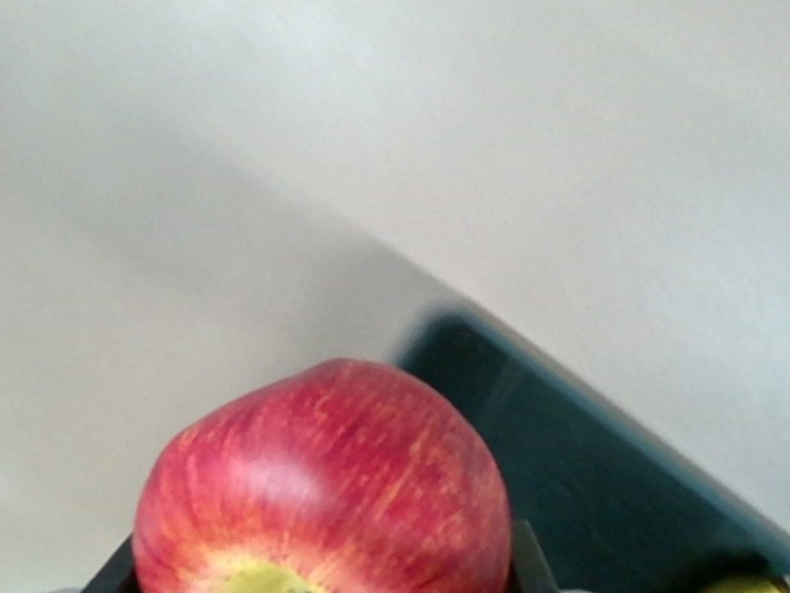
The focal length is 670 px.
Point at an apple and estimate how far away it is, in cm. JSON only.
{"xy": [323, 528], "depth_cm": 11.1}
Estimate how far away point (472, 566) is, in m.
0.115
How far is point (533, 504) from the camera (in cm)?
37.0
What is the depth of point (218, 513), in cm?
11.5
